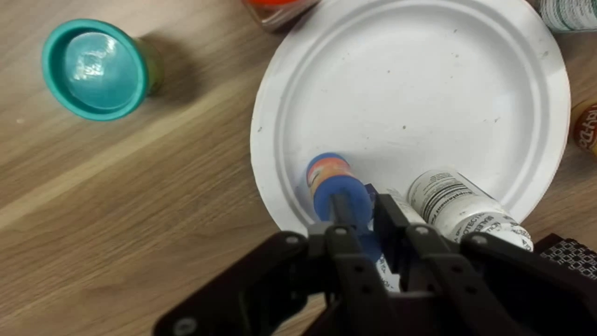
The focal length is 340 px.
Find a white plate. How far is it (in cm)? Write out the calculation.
Pixel: (415, 85)
Opposite edges: (252, 121), (569, 101)
Size in the image = √((569 - 252)² + (121 - 101)²) = 318 px
Physical size ≈ 21.2 cm
Distance from the camera = focal length · physical size / size in the image = 340 · 21.2 / 318 = 22.7 cm
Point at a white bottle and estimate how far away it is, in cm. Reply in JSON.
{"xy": [453, 204], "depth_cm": 21.1}
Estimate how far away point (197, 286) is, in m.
0.288
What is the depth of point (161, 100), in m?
0.235
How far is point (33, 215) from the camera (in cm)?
25.9
